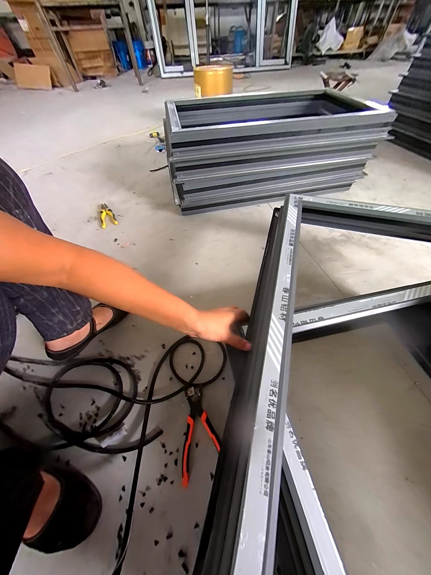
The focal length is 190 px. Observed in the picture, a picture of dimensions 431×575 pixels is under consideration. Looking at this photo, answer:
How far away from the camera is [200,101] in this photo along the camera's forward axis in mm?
900

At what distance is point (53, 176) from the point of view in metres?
1.13

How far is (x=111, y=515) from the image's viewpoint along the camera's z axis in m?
0.35

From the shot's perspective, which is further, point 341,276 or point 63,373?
point 341,276

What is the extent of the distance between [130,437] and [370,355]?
63.1cm

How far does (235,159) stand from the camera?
29.16 inches

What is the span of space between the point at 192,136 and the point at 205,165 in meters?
0.10

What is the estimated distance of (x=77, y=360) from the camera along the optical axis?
518mm

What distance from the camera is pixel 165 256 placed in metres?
0.73

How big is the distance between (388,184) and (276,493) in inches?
55.19

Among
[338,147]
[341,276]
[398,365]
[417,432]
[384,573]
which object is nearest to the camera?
[384,573]

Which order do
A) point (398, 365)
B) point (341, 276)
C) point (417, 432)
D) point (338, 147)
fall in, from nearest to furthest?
point (417, 432), point (398, 365), point (341, 276), point (338, 147)

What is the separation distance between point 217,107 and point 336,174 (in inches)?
26.43

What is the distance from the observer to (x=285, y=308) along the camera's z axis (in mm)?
329

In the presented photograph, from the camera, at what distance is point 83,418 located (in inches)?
17.37

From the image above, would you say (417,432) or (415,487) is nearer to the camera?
(415,487)

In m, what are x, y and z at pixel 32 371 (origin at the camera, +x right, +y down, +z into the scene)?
(-0.502, 0.231, 0.510)

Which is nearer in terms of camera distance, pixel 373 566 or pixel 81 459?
pixel 373 566

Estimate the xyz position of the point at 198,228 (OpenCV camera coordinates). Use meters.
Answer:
(-0.074, -0.263, 0.831)

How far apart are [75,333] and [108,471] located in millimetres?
306

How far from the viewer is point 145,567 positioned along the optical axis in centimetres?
32.0

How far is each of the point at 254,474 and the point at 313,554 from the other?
13.8 cm

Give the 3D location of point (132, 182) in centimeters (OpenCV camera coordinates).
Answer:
(-49.4, -62.7, 110.9)
